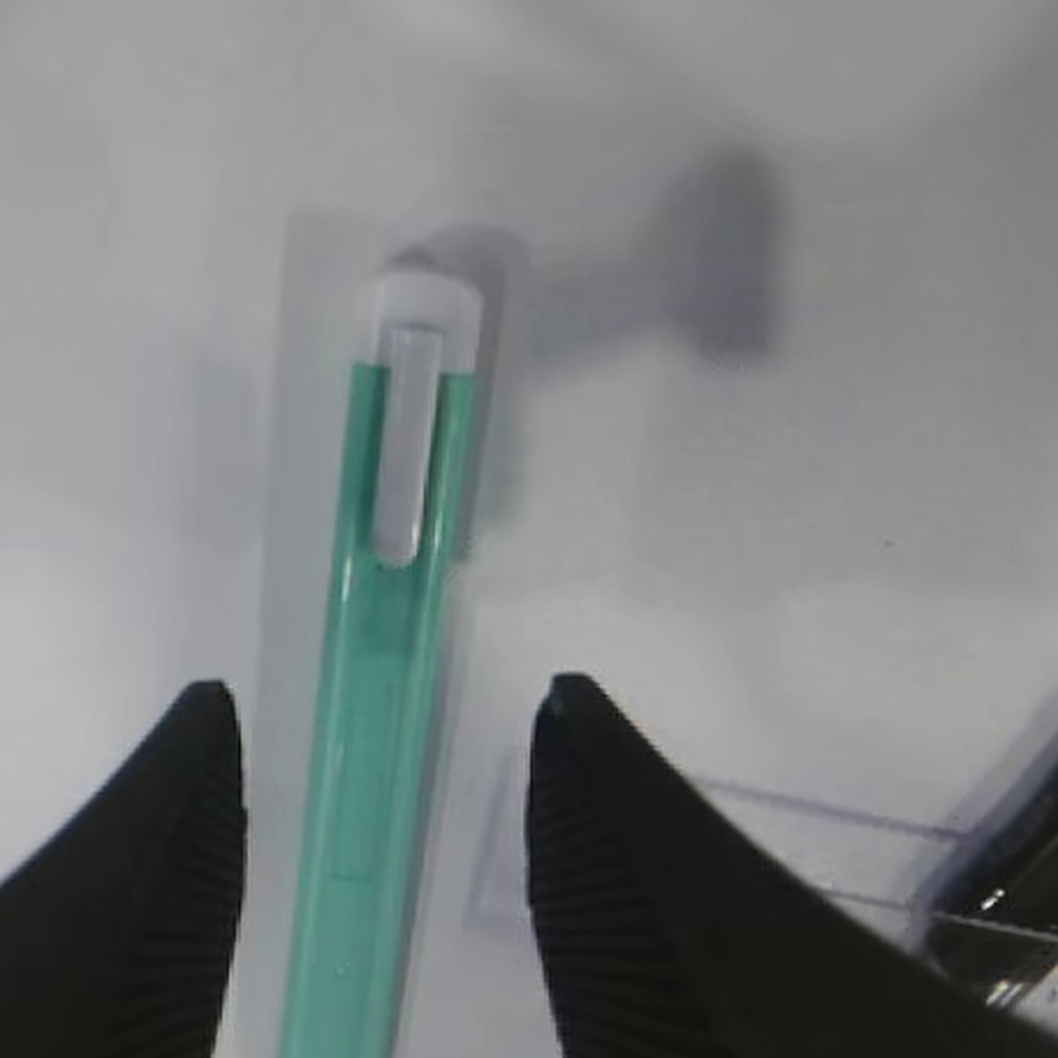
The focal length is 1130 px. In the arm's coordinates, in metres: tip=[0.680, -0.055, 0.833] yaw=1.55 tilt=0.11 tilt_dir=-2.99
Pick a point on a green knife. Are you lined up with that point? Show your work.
Green knife: at (383, 728)
Spot straight below the gripper: (380, 605)
Offset right in the image: about 0.000 m
Offset up in the image: about -0.018 m
Image right, in the arm's axes = (cos(yaw), sin(yaw)) = (cos(1.55), sin(1.55)) = (0.021, 1.000)
Image up, in the arm's axes = (-sin(yaw), cos(yaw)) = (-1.000, 0.021)
Move = offset right * image right + offset up * image up = 0.000 * (0.021, 1.000) + (-0.018) * (-1.000, 0.021) = (0.018, 0.000) m
Target = tip + move = (0.680, -0.055) + (0.018, 0.000) = (0.698, -0.055) m
Length of the move = sqrt(0.018^2 + 0.000^2) = 0.018 m
Lined up (within 0.02 m)? 0.018 < 0.02, so yes
